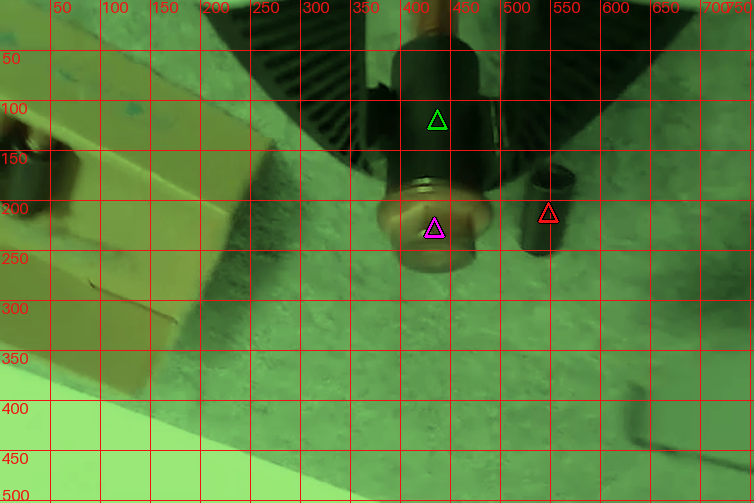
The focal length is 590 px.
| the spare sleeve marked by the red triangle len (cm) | 3.9 |
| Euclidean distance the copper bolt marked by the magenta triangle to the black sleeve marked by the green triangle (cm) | 2.1 |
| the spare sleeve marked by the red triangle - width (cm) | 1.7 |
